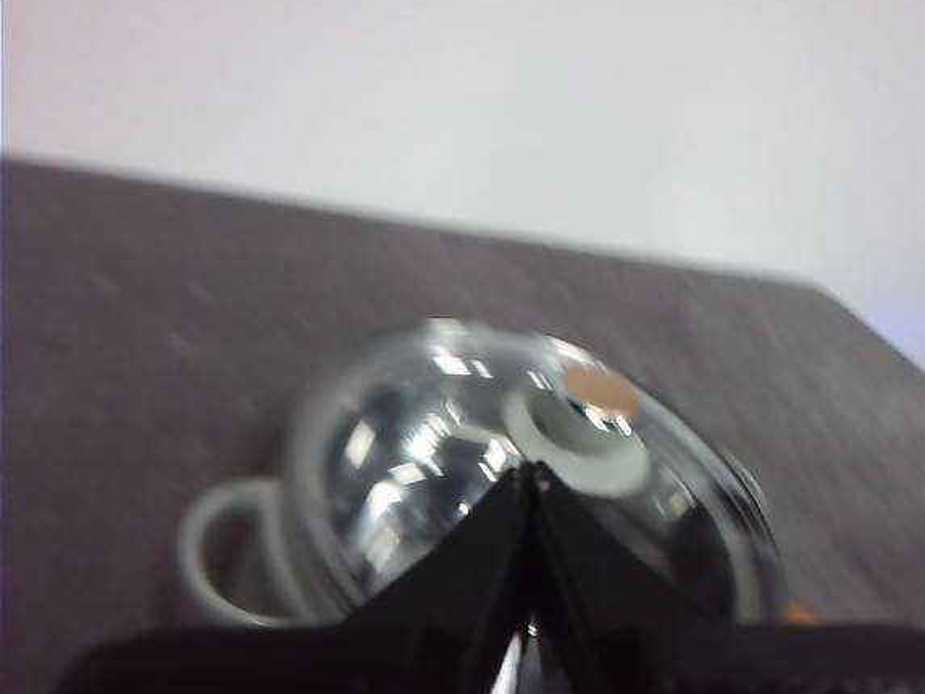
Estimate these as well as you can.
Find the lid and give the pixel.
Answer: (486, 467)
